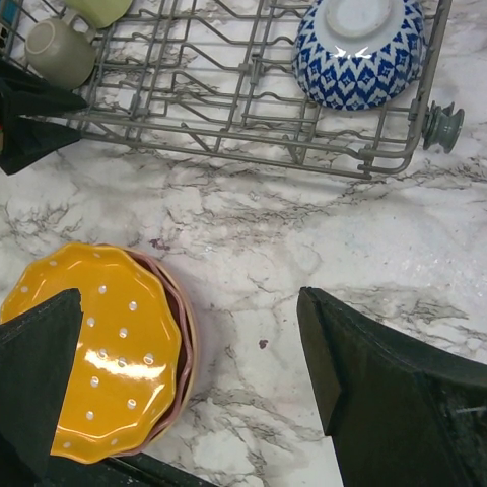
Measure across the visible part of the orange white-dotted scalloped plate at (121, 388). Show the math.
True size ≈ 19.1 cm
Opposite edges: (61, 249), (136, 446)
Apparent size = √((136 - 61)² + (446 - 249)²) = 211 px
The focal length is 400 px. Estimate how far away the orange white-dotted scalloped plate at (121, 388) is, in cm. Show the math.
Depth = focal length × true size / apparent size = 400 × 19.1 / 211 = 36.2 cm
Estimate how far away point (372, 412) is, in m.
0.09
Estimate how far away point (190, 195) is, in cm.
41.5
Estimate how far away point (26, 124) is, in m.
0.37
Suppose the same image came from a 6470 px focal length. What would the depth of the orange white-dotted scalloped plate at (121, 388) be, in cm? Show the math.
Depth = focal length × true size / apparent size = 6470 × 19.1 / 211 = 585.7 cm
